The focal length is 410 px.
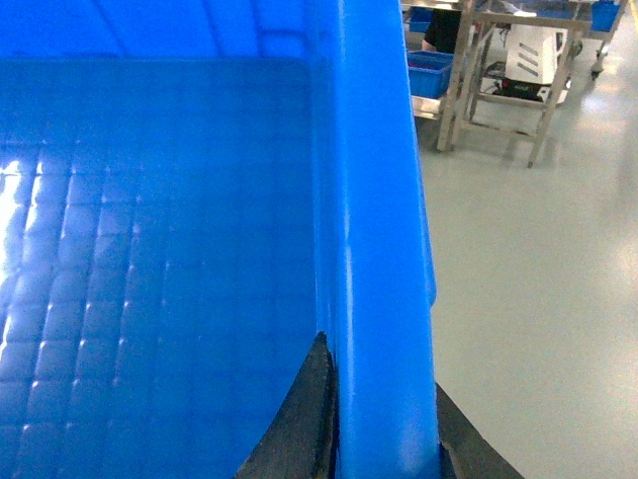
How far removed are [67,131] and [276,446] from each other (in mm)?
278

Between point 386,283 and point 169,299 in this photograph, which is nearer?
point 386,283

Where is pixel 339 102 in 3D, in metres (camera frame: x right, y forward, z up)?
(0.004, 0.086, 0.029)

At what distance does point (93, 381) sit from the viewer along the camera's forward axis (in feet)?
0.71

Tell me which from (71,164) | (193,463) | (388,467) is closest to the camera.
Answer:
(388,467)

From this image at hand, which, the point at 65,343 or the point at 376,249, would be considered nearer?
the point at 376,249

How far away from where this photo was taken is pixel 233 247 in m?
0.24

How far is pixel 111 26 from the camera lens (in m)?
0.26

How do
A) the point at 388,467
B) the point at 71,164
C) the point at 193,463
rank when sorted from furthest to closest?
1. the point at 71,164
2. the point at 193,463
3. the point at 388,467

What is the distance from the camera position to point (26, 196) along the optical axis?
9.99 inches

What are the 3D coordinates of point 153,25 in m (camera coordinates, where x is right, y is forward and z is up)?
(-0.104, 0.259, 0.134)

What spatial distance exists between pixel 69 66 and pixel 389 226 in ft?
0.98

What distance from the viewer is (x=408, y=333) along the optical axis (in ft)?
0.23

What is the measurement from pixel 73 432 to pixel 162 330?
0.07 m

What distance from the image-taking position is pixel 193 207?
25.0 centimetres

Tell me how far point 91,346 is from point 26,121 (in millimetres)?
159

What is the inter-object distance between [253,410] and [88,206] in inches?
6.26

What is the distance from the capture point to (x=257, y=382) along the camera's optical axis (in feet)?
0.70

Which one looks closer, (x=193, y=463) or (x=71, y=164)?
(x=193, y=463)

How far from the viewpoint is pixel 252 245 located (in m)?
0.24

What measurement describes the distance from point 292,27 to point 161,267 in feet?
0.56

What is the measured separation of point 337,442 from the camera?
0.220 feet

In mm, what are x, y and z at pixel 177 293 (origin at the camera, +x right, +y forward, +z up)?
(-81, 232, -31)
